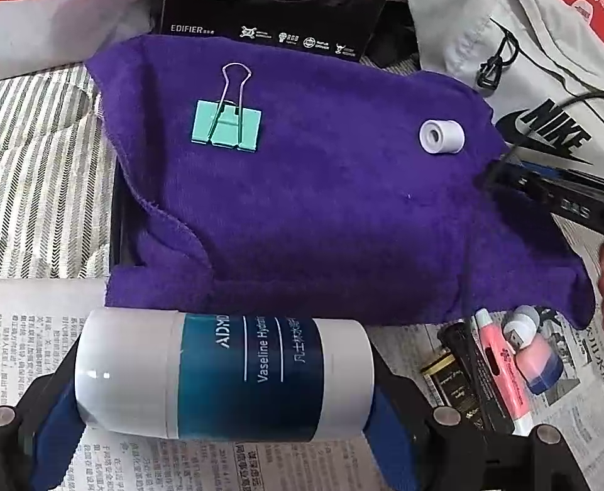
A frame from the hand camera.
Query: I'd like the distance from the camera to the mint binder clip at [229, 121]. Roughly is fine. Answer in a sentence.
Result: Relative to the camera, the mint binder clip at [229, 121] sits at a depth of 23 centimeters.
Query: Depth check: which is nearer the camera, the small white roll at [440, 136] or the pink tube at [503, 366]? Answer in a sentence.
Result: When the small white roll at [440, 136] and the pink tube at [503, 366] are compared by distance to the camera, the closer is the pink tube.
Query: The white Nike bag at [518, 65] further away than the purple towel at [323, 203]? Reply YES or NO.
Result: YES
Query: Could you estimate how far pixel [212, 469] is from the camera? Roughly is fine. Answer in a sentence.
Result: Pixel [212, 469] appears at a camera distance of 14 centimeters.
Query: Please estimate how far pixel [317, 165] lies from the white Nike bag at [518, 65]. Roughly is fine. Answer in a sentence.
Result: The actual distance between pixel [317, 165] and the white Nike bag at [518, 65] is close to 26 centimeters.
